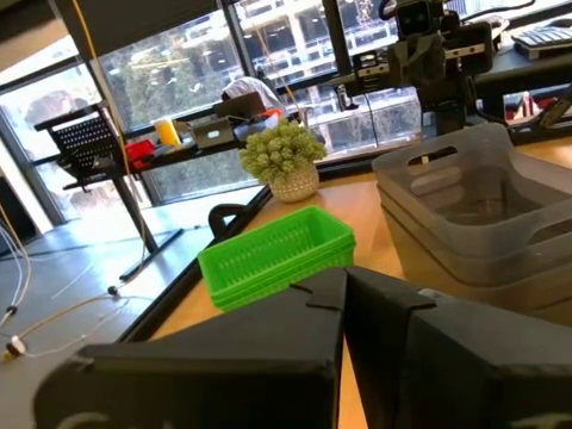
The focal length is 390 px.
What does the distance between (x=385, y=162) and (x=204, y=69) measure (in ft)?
11.463

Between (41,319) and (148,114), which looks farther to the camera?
(148,114)

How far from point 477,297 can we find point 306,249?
282mm

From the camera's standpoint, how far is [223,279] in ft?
1.512

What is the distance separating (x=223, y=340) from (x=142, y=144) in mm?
2834

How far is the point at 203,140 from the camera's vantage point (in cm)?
232.9

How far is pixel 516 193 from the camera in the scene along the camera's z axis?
37.4 centimetres

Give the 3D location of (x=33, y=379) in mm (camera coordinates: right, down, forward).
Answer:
(-1513, 994, 2378)

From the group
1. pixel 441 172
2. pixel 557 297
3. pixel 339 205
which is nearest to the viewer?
pixel 557 297

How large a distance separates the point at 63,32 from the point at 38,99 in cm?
90.7

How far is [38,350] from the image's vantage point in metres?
2.682

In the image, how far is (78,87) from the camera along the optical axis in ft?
13.619

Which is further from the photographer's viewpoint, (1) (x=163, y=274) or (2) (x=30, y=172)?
(2) (x=30, y=172)

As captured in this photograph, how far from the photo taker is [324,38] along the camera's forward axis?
10.465 ft

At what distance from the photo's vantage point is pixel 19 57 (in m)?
4.139

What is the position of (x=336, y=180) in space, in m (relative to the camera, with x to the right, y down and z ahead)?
(0.109, -0.072, 0.819)

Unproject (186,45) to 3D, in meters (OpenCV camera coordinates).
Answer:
(-0.886, -1.510, 3.507)

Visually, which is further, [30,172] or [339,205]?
[30,172]

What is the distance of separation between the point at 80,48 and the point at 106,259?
2.021m

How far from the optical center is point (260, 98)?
2.581 metres

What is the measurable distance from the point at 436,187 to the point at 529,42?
90.1cm

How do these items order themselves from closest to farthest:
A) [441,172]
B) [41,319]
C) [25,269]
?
[441,172]
[41,319]
[25,269]

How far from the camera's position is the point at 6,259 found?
487.4 centimetres
